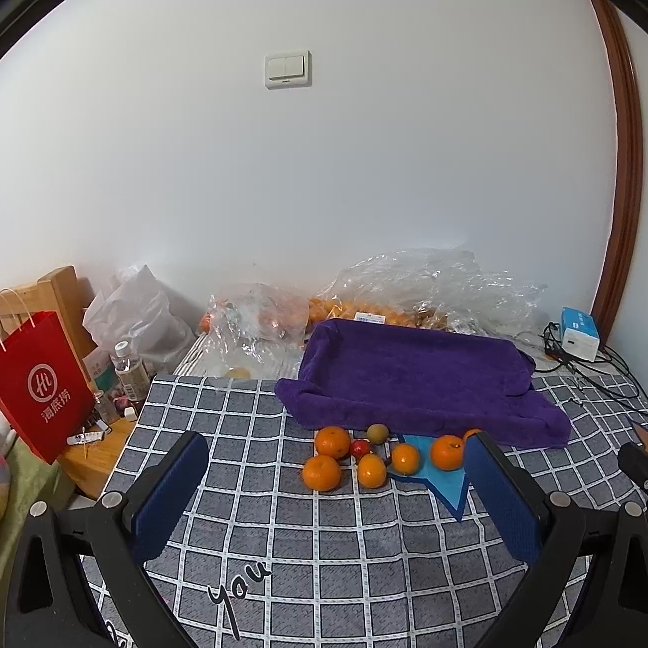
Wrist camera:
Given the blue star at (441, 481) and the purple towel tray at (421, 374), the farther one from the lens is the purple towel tray.
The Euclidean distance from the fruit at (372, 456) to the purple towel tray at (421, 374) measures 194 mm.
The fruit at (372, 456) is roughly 31 mm across.
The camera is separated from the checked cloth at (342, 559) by 228 mm.
